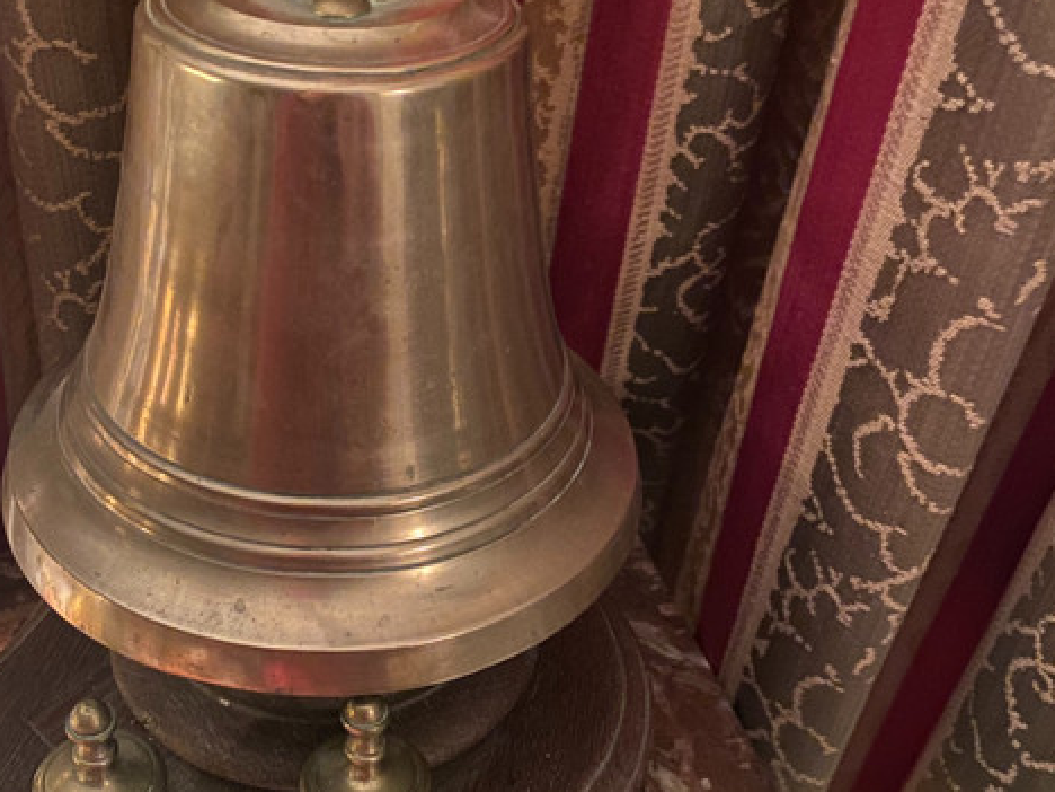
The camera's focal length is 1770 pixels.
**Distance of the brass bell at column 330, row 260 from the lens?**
53.2cm

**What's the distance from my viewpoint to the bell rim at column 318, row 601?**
54.9cm

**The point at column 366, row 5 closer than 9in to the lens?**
no

